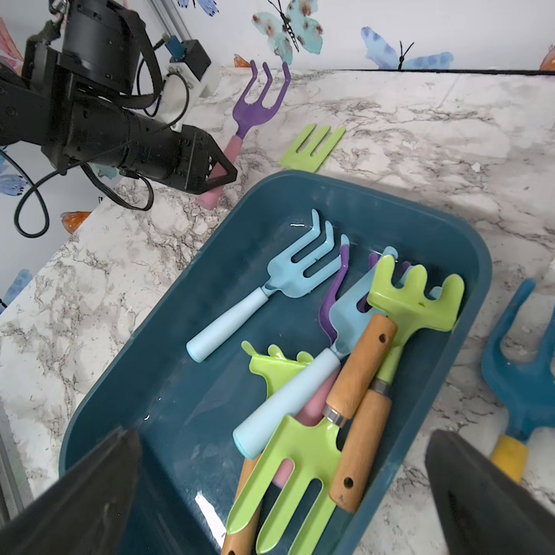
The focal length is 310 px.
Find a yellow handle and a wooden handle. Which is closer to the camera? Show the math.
Yellow handle: pixel (510, 452), depth ≈ 20.6 cm
Wooden handle: pixel (356, 374), depth ≈ 23.9 cm
Depths: 20.6 < 23.9
Closer to the camera: yellow handle
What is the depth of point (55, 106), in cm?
24.2
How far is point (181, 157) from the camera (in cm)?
33.4
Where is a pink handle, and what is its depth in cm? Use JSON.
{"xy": [310, 415], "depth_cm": 24.4}
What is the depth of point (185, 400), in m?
0.330
